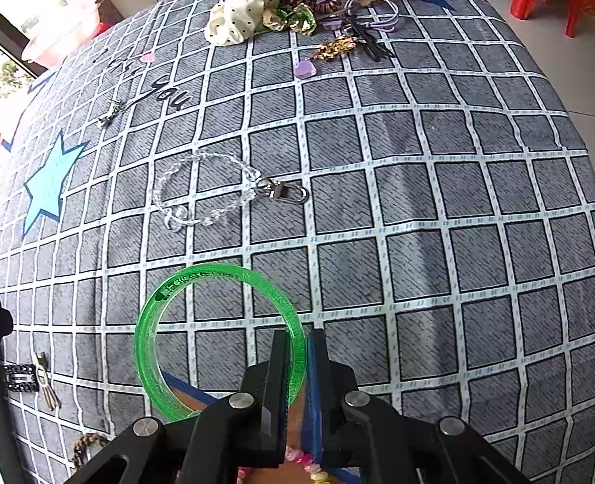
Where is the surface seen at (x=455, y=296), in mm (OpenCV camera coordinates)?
(88, 29, 155)

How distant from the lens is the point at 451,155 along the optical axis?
0.584 feet

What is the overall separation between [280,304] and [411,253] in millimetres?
84

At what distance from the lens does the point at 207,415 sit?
0.208 feet

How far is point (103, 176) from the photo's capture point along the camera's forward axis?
0.235 metres

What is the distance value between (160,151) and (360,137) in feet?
0.496

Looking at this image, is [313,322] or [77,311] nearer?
[313,322]

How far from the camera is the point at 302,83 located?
0.215 metres

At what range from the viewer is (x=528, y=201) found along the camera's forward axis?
160 mm

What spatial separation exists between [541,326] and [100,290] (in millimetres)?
305

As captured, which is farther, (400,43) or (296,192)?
(400,43)

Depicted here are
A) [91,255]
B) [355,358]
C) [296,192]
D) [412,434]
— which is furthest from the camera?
[91,255]

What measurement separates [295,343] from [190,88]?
23.5 cm

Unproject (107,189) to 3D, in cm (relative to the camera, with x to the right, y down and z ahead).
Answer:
(-16.0, -4.7, 22.5)

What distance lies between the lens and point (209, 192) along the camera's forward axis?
0.665 feet

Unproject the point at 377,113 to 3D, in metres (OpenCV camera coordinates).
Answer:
(0.054, -0.088, 0.194)

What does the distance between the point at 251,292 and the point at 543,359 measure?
0.184m

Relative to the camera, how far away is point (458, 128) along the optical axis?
0.599 ft

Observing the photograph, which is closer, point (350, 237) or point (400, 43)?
point (350, 237)

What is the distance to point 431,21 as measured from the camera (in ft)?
0.714

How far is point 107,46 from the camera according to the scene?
1.058 feet

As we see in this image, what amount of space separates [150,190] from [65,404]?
198 mm

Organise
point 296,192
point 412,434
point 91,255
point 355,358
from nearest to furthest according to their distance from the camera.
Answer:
point 412,434
point 355,358
point 296,192
point 91,255
